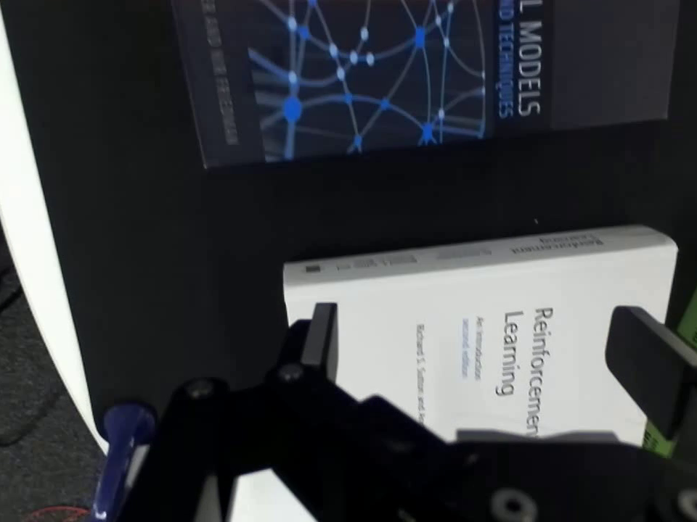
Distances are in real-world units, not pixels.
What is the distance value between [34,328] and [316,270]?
1.01 m

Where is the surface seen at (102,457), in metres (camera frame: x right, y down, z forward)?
(-0.573, 0.462, 1.197)

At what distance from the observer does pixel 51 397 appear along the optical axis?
44.61 inches

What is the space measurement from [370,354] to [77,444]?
1.15 m

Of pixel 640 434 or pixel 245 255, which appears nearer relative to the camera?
pixel 245 255

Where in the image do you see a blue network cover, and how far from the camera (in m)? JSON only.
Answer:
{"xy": [382, 80], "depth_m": 0.231}

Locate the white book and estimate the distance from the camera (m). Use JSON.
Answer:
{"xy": [483, 289], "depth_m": 0.284}

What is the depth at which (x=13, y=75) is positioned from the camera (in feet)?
0.85

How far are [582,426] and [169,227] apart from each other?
296mm

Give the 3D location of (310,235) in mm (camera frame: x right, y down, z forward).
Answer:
(-23, -15, 303)

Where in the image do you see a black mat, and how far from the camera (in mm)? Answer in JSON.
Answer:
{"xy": [133, 218], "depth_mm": 289}

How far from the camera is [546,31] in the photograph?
0.756 feet

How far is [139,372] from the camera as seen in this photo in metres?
0.32

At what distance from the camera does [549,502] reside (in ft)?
0.23

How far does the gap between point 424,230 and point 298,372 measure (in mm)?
209

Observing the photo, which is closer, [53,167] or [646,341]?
[646,341]

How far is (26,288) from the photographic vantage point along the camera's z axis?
298 millimetres

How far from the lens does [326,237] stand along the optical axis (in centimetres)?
30.4

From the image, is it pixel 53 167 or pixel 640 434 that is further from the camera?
pixel 640 434

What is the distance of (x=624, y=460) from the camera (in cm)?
8.0
